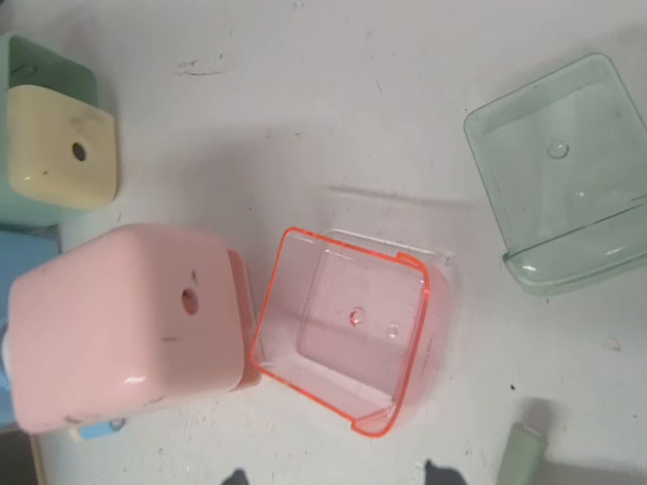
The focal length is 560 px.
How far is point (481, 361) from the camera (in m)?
0.19
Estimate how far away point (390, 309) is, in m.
0.21
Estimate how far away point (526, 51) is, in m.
0.21
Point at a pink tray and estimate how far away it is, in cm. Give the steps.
Location: (343, 332)
Edges: (261, 313), (438, 355)
Size in pixels = sqrt((438 - 261)^2 + (355 - 313)^2) = 182 px
Physical size: about 7.1 cm
Distance from the camera = focal length * physical size / size in pixels = 560 * 7.1 / 182 = 21.8 cm
